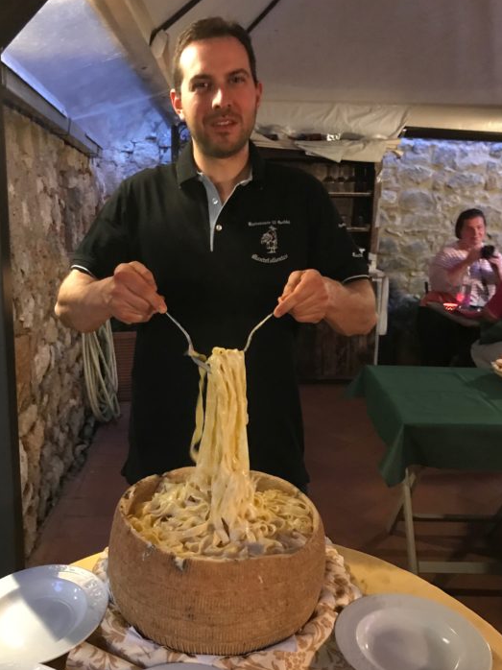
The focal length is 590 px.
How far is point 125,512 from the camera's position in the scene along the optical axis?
3.00 ft

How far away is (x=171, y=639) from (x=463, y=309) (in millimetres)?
4202

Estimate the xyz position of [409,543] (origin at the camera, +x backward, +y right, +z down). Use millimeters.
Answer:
(-2259, 610, 805)

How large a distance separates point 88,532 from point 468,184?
180 inches

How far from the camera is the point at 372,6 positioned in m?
3.06

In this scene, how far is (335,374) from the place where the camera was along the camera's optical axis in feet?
16.8

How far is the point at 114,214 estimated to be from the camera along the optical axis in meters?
1.51

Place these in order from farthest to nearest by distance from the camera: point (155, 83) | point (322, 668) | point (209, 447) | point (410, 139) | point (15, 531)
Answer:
point (410, 139), point (155, 83), point (15, 531), point (209, 447), point (322, 668)

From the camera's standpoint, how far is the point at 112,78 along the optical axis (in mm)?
3272

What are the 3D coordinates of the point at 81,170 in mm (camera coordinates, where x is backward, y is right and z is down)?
(-3830, -1111, -1075)

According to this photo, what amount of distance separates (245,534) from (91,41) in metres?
2.45

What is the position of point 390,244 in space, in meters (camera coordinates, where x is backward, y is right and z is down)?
(-5.53, 1.30, -0.85)

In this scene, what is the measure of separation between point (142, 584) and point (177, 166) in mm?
1083

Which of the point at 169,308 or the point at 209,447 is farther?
the point at 169,308

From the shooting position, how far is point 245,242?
4.85ft

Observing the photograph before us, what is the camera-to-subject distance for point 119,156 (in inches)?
193

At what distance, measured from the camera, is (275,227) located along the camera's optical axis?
1495mm

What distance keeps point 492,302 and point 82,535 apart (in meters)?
2.64

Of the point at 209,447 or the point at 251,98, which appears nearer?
the point at 209,447

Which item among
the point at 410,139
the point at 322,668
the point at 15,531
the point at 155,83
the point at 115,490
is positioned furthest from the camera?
the point at 410,139

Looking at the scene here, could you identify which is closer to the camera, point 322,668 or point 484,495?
point 322,668

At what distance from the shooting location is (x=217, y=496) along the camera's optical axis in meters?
0.95

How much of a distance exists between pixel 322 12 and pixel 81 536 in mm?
2915
